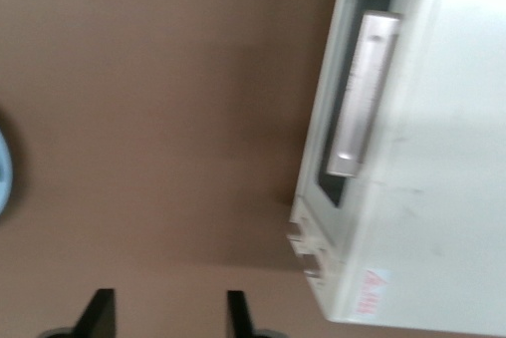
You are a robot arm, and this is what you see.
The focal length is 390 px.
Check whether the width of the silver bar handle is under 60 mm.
Yep

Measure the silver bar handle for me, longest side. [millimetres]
131

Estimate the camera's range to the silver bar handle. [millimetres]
289

